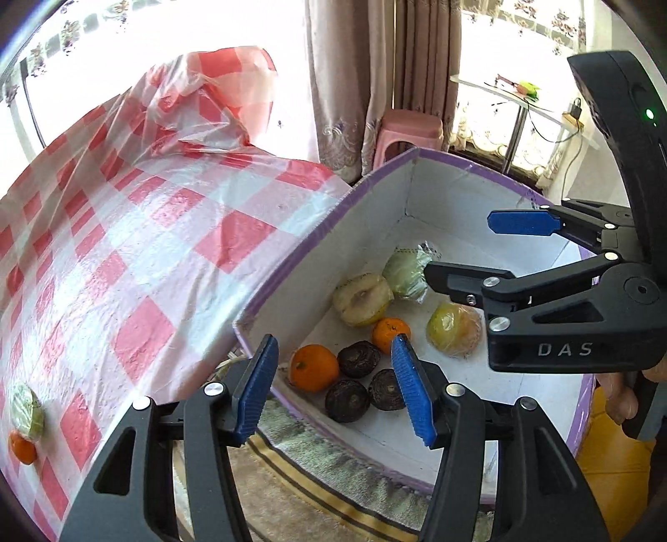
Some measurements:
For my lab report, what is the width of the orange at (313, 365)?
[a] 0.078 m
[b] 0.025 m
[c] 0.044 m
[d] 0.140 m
[c]
